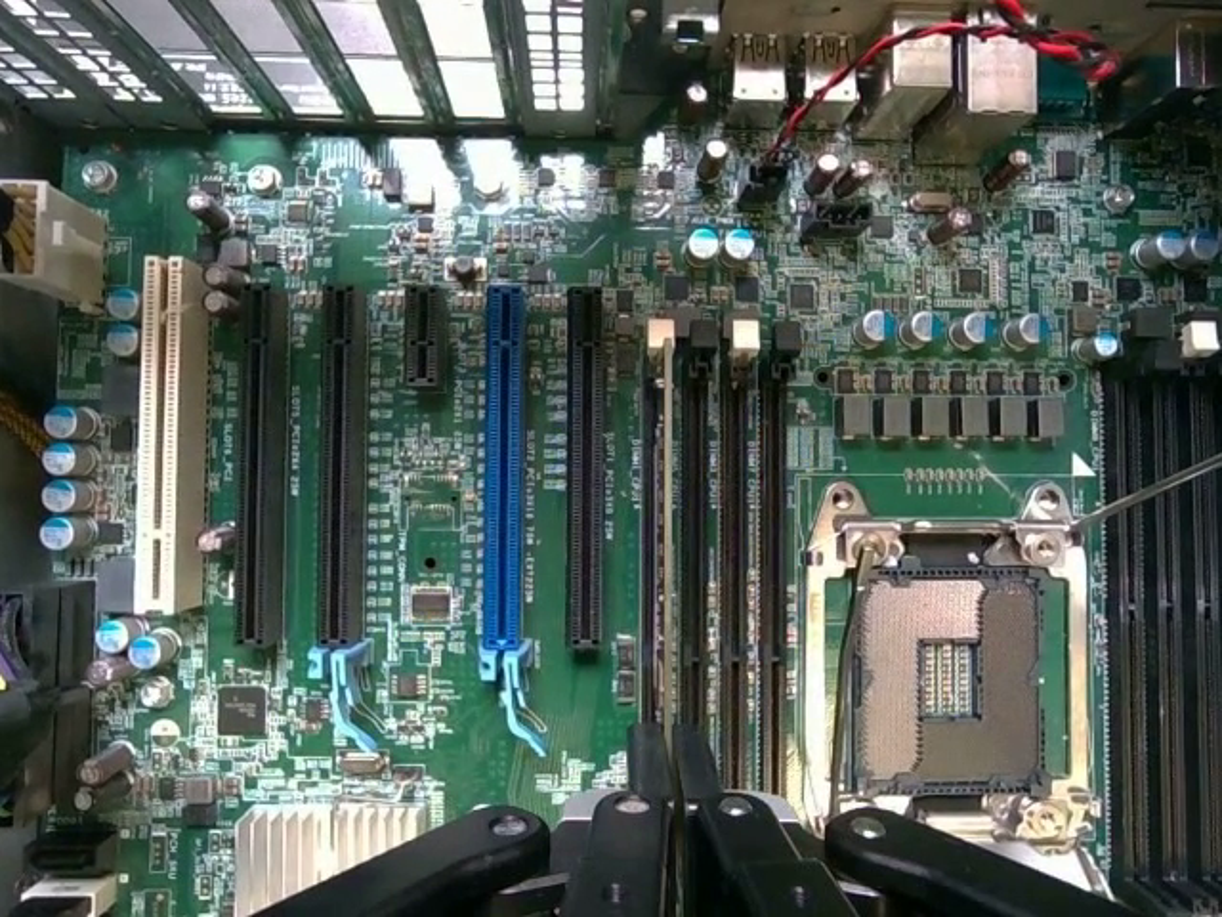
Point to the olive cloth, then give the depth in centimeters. I can't tell, because I don't see any olive cloth.
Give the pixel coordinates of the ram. (661, 575)
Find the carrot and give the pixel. The camera can't see the carrot from here.
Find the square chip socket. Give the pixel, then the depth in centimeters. (949, 681), 19.8 cm
